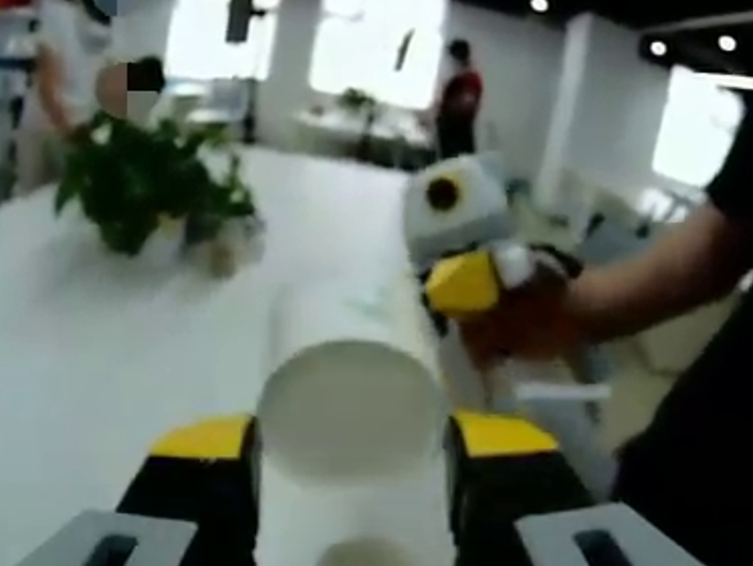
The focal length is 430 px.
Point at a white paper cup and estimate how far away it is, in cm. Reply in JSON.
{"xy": [352, 409], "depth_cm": 11.2}
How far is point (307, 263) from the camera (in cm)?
94.7
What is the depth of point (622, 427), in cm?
155.5
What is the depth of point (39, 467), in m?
0.34
